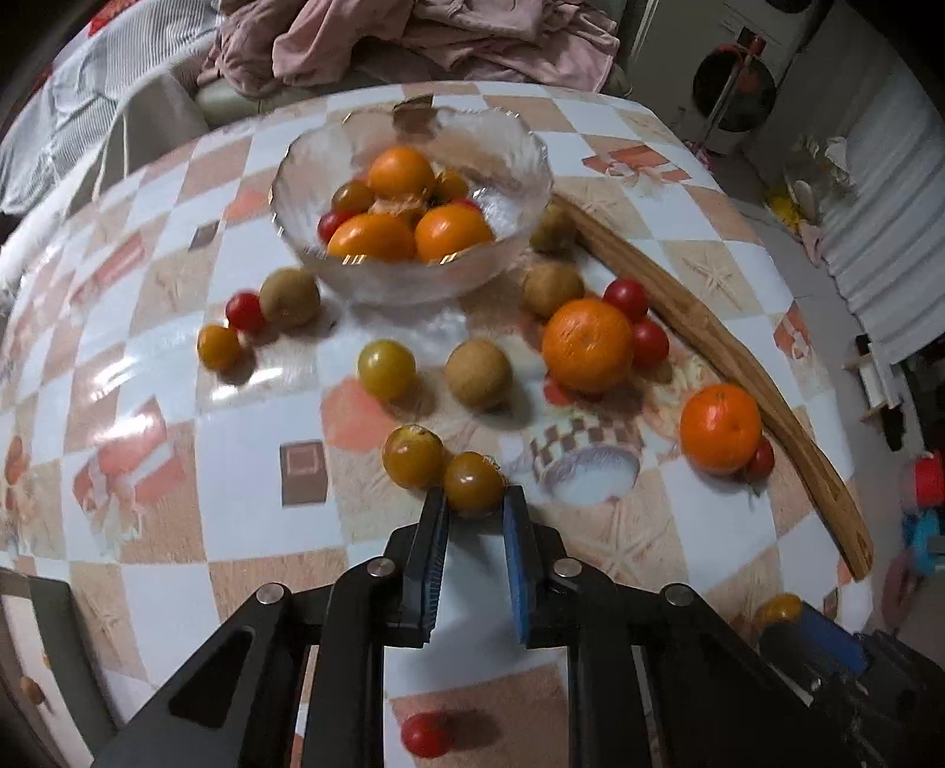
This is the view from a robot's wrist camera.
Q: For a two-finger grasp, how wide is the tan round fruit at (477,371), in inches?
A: 1.0
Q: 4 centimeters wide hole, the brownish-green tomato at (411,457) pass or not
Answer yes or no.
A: Yes.
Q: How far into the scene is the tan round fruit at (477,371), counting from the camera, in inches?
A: 5.0
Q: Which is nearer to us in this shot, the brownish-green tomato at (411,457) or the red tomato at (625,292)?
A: brownish-green tomato
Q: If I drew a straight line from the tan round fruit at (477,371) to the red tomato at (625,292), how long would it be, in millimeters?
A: 80
